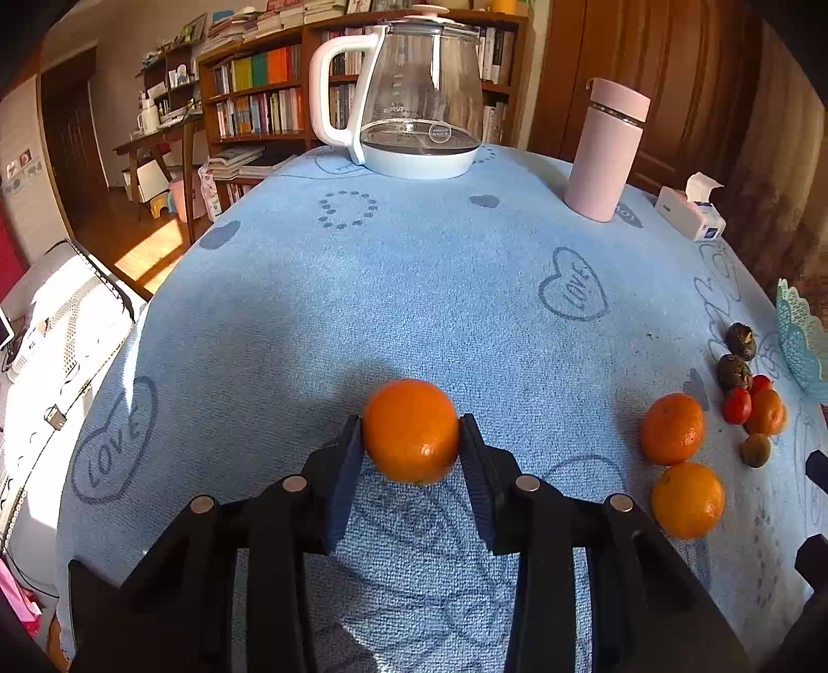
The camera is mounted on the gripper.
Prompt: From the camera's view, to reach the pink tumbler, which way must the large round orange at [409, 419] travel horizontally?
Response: Right.

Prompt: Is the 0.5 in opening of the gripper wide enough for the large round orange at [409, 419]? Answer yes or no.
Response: No.

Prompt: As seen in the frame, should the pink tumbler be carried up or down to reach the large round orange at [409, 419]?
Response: Down.

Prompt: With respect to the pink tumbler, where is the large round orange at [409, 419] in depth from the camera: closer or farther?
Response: Closer.

